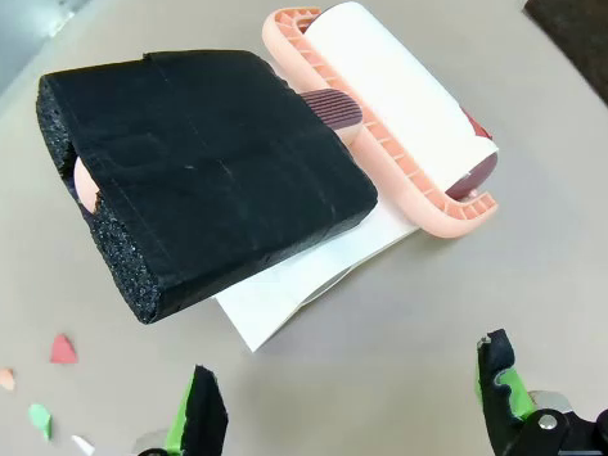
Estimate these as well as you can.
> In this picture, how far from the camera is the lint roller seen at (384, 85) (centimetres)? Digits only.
19.4
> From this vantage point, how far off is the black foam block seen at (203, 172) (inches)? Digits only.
5.0
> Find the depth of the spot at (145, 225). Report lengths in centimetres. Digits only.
10.9
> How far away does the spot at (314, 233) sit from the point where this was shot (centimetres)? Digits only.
13.7
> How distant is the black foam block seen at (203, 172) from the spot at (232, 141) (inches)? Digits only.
0.6
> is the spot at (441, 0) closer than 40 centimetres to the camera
Yep.
